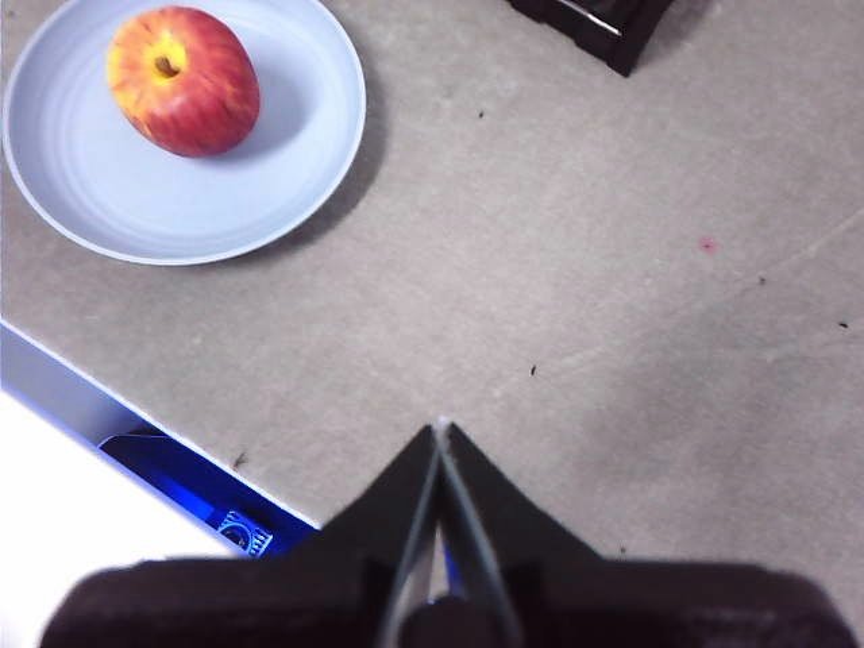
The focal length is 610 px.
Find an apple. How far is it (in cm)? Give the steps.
Location: (184, 81)
Endpoints: (122, 111), (246, 54)
Size in pixels = √((246 - 122)² + (111 - 54)²) = 136 px
Physical size ≈ 6.6 cm
Distance = focal length × physical size / size in pixels = 610 × 6.6 / 136 = 29.6 cm
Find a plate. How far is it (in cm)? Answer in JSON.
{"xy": [272, 162], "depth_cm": 36.4}
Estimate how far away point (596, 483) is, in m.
0.325
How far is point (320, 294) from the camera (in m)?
0.346
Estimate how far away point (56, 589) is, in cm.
29.6
